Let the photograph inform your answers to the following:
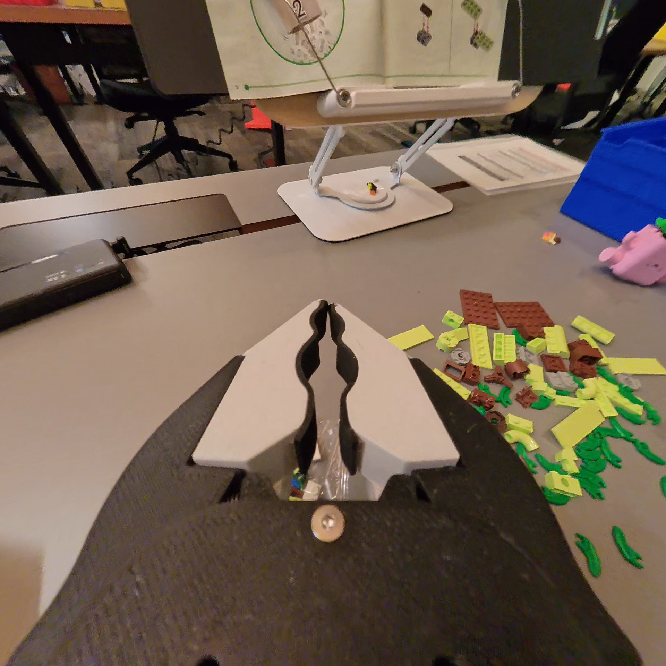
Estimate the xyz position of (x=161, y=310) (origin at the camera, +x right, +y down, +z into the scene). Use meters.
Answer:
(-0.159, -0.021, 0.259)

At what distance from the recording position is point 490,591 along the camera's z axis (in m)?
0.043

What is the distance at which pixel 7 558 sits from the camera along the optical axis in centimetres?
14.6

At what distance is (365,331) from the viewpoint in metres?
0.110

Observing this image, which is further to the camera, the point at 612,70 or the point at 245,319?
the point at 612,70

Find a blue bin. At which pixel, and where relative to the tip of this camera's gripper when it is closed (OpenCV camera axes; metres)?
(627, 187), offset (0.364, -0.166, 0.193)

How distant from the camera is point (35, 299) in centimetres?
23.6

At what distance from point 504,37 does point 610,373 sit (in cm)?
32.9

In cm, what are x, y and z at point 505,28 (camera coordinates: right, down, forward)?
(16.5, -29.0, 26.7)

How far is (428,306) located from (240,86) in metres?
0.241

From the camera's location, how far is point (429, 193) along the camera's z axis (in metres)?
0.432

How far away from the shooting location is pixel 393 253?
33.6 cm

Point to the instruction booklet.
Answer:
(360, 43)

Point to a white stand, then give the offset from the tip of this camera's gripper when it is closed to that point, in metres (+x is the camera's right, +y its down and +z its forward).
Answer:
(364, 209), offset (0.043, -0.158, 0.237)

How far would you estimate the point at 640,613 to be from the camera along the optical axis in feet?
0.482

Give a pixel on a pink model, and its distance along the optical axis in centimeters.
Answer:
(638,259), 29.8 centimeters

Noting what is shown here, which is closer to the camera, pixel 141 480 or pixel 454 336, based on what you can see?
pixel 141 480

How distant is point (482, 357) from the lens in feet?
0.795

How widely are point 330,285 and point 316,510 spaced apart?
25.7 cm

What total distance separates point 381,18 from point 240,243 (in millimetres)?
234

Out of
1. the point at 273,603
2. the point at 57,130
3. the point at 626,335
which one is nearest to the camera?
the point at 273,603
